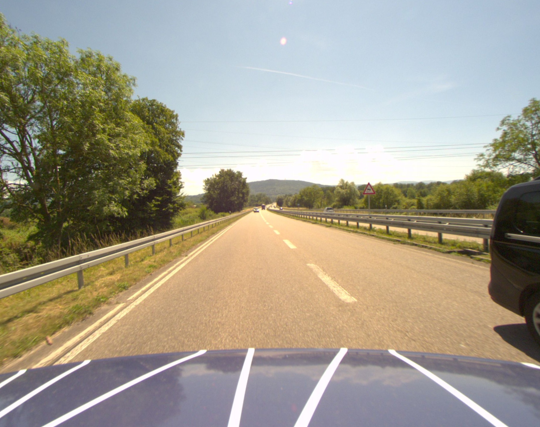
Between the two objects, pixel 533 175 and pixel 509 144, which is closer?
pixel 509 144

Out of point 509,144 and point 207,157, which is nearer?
point 509,144

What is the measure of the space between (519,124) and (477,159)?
4.75 m

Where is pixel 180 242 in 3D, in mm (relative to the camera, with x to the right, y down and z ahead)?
(-4838, 1503, 14136)

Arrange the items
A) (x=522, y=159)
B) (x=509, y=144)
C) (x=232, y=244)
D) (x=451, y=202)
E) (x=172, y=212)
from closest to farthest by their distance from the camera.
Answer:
(x=451, y=202), (x=232, y=244), (x=172, y=212), (x=509, y=144), (x=522, y=159)

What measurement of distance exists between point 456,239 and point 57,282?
246 inches

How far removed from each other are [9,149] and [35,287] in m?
11.5

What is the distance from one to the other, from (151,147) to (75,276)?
13.2 metres

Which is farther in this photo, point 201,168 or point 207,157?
point 201,168

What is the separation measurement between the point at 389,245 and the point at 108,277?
34.5 ft

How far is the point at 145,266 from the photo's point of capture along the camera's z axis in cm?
787

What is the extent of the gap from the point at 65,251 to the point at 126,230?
3.75 metres

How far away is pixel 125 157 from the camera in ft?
37.1

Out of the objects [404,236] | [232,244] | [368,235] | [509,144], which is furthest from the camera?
[509,144]

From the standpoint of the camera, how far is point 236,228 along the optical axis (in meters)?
23.0

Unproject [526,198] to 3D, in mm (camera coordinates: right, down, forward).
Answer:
(3279, -193, 3775)

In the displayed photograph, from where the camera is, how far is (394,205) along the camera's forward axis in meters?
61.6

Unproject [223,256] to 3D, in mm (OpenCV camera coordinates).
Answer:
(-1708, 1521, 9650)

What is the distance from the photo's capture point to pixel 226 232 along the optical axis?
19.8 meters

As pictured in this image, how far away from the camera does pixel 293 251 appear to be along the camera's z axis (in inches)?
415

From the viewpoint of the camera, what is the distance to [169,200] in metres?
19.5

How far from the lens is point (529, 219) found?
3.23 meters

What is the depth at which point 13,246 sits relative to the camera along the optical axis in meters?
20.0
